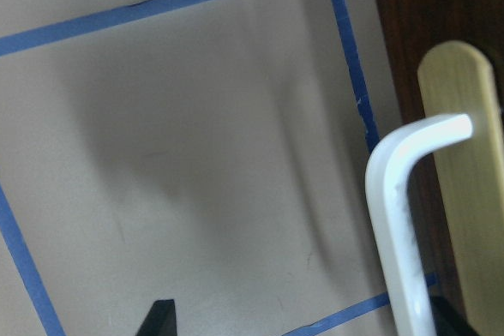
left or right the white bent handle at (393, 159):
Right.
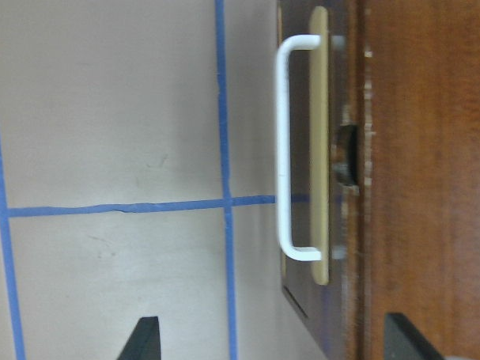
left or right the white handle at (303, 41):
Right.
